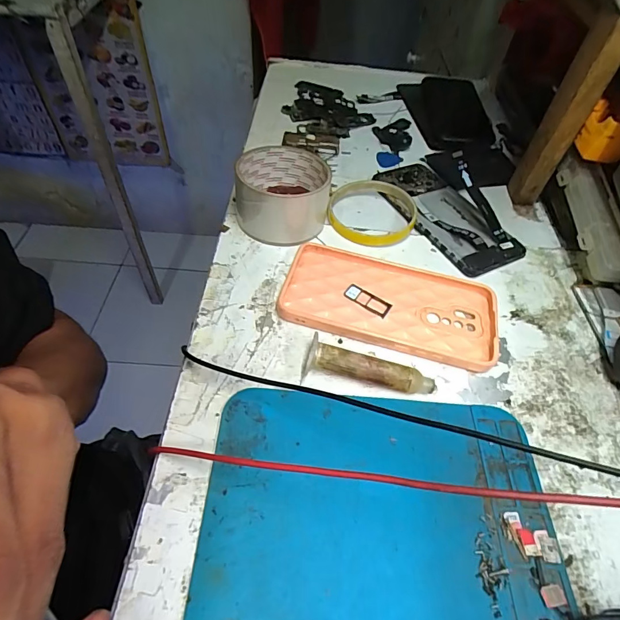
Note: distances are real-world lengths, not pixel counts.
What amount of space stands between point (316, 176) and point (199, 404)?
0.229 meters

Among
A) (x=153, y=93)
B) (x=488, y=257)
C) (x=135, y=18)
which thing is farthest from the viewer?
(x=153, y=93)

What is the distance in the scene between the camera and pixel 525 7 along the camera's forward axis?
453 millimetres

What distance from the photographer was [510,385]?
0.948 ft

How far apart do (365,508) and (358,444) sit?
36 mm

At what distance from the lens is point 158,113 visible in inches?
54.22

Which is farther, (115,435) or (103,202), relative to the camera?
(103,202)

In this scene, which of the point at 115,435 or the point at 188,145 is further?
the point at 188,145

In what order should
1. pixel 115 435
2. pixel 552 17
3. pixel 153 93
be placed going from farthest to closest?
pixel 153 93 > pixel 115 435 > pixel 552 17

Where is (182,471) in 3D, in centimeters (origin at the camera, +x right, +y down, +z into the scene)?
(-7.4, 9.3, 23.4)

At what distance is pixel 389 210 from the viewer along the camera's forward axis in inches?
16.14

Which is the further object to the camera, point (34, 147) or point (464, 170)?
point (34, 147)

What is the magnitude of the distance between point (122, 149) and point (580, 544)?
1.634 m

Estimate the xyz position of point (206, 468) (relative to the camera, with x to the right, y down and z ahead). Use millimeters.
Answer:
(-60, 93, 235)

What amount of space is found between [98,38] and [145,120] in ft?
0.815

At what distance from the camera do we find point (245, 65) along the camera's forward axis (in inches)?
47.94

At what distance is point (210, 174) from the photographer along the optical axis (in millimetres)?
1493

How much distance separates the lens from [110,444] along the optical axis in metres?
0.554

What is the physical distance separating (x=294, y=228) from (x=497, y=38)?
16.06 inches

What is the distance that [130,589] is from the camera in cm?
19.9

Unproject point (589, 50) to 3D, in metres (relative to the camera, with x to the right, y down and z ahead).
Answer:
(0.219, -0.204, 0.317)

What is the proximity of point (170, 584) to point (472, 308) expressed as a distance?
0.274 m

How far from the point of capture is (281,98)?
22.87 inches
